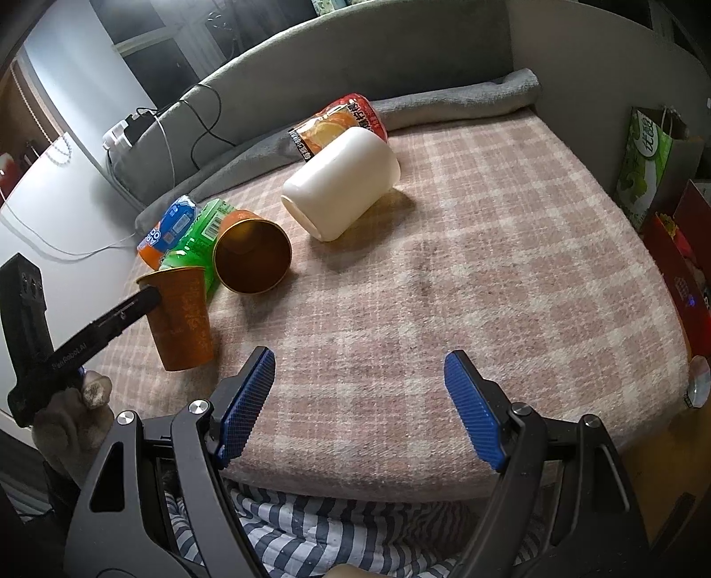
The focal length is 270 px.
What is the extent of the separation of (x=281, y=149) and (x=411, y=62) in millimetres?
239

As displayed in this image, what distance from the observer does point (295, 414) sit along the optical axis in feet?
0.578

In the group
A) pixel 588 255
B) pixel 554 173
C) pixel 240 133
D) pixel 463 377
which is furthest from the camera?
pixel 240 133

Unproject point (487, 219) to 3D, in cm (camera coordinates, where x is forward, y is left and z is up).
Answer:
(20.9, -11.0, 5.2)

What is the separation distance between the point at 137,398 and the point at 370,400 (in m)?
0.310

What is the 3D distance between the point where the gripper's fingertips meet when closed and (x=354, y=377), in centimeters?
5.6

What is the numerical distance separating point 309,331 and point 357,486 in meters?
0.123

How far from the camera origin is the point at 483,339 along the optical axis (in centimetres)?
15.9

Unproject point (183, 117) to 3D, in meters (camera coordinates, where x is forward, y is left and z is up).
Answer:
(0.354, 0.314, 0.295)

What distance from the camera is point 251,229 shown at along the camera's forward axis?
0.808 ft

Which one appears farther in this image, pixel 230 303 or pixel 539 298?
pixel 230 303

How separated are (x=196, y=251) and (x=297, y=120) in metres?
0.272

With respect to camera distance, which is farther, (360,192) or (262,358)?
(360,192)

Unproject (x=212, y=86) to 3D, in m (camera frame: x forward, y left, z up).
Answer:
(0.316, 0.236, 0.318)

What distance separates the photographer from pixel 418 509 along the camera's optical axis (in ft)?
0.663

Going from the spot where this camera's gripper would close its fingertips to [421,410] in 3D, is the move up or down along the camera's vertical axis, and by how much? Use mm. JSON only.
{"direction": "down", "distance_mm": 42}

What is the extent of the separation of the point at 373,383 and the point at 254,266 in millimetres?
168

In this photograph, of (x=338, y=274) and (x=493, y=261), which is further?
(x=338, y=274)

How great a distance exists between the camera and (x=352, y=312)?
0.207 m

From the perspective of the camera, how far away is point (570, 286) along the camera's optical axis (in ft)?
0.490

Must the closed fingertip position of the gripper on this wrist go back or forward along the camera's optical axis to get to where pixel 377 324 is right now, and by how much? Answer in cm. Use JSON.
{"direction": "forward", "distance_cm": 6.4}

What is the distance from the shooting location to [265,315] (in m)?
0.238

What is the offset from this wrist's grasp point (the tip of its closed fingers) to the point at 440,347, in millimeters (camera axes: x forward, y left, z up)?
(38, -52, -6)

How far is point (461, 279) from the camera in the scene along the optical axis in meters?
0.187

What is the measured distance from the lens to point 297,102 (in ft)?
1.175

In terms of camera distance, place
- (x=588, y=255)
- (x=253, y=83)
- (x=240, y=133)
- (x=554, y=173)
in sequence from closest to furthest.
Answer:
1. (x=588, y=255)
2. (x=554, y=173)
3. (x=253, y=83)
4. (x=240, y=133)

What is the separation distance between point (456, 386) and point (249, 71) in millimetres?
466
